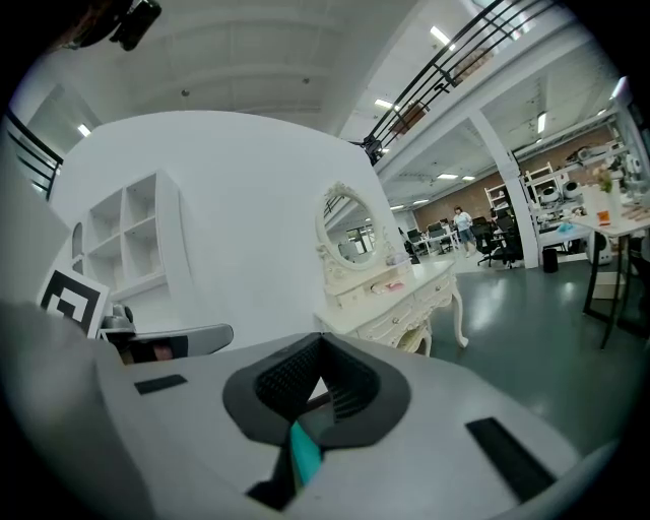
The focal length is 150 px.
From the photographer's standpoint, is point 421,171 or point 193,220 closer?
point 193,220

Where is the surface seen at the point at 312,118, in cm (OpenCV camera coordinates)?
(-30.8, -367.7, 319.4)

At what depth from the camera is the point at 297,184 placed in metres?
1.110

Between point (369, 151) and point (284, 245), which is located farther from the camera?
point (369, 151)

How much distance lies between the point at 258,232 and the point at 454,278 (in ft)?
4.777

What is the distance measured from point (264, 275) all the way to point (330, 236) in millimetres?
555

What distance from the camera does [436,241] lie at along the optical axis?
207.87 inches

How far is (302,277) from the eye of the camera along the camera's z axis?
1045 millimetres

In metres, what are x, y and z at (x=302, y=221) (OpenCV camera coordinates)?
(-0.159, -0.265, 1.091)

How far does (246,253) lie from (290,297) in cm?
41.4

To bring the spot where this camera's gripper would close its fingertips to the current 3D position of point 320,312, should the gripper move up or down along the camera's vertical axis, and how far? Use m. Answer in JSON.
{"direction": "down", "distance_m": 0.296}

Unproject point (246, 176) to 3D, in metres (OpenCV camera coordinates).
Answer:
(-0.574, -0.607, 0.984)

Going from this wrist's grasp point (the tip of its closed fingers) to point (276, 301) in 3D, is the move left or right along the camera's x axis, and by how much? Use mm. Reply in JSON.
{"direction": "left", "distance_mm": 305}

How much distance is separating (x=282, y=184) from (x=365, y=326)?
3.563ft

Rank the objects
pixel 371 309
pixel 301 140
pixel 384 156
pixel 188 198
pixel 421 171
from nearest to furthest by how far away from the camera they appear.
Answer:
1. pixel 371 309
2. pixel 188 198
3. pixel 301 140
4. pixel 384 156
5. pixel 421 171

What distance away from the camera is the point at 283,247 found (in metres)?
1.029

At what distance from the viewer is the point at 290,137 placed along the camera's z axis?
1.146 metres

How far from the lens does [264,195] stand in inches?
40.09

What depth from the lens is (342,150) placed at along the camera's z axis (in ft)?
4.301

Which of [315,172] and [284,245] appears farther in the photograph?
[315,172]

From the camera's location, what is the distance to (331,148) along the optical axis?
1.272m

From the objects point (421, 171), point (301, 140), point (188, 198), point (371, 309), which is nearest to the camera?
point (371, 309)

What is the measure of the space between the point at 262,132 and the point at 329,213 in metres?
0.952

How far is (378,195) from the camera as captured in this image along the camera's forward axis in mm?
1356

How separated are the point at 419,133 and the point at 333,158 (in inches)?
87.19

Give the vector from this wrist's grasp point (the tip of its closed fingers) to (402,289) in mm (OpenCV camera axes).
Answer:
(469, 134, 729)

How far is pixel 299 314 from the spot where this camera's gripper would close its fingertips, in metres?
0.969
